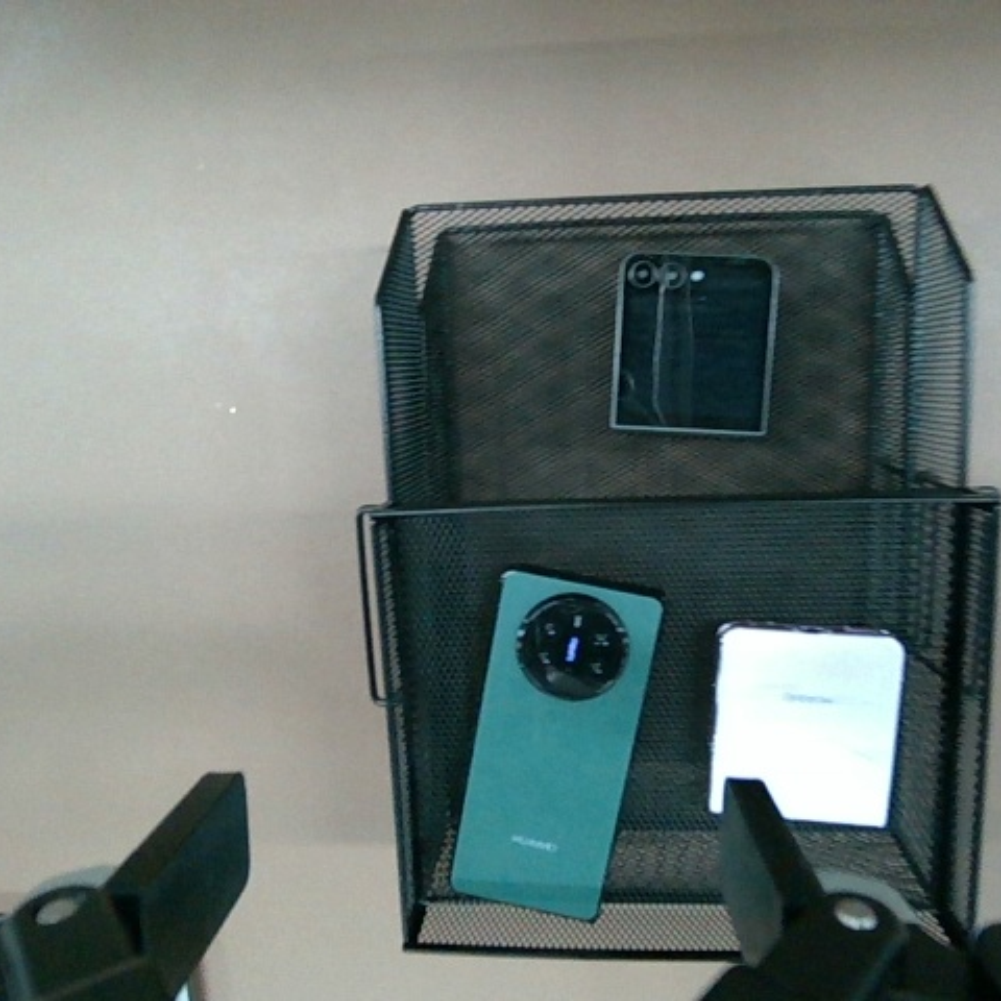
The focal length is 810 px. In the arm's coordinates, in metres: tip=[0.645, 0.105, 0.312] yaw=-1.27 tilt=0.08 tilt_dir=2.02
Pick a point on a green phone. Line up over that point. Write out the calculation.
Green phone: at (574, 645)
Where the gripper would land: (549, 590)
Gap right in the picture ≈ 0.010 m
Gap up in the picture ≈ -0.024 m
Picture right, in the arm's axes = (cos(yaw), sin(yaw)) = (cos(-1.27), sin(-1.27)) = (0.296, -0.955)
Picture up, in the arm's axes = (-sin(yaw), cos(yaw)) = (0.955, 0.296)
Move = gap right × picture right + gap up × picture up = 0.010 × (0.296, -0.955) + (-0.024) × (0.955, 0.296) = (-0.020, -0.017) m
Target = tip + move = (0.645, 0.105) + (-0.020, -0.017) = (0.625, 0.088) m
Distance to move = √((-0.020)² + (-0.017)²) = 0.026 m
Lined up before moving (within 0.02 m)? 0.026 ≥ 0.02, so no
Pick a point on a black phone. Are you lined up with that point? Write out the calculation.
Black phone: at (695, 322)
Where the gripper would land: (549, 590)
Gap right in the picture ≈ 0.066 m
Gap up in the picture ≈ 0.115 m
Picture right, in the arm's axes = (cos(yaw), sin(yaw)) = (cos(-1.27), sin(-1.27)) = (0.296, -0.955)
Picture up, in the arm's axes = (-sin(yaw), cos(yaw)) = (0.955, 0.296)
Move = gap right × picture right + gap up × picture up = 0.066 × (0.296, -0.955) + 0.115 × (0.955, 0.296) = (0.129, -0.029) m
Target = tip + move = (0.645, 0.105) + (0.129, -0.029) = (0.774, 0.076) m
Distance to move = √(0.129² + (-0.029)²) = 0.132 m
Lined up (within 0.02 m)? 0.132 ≥ 0.02, so no
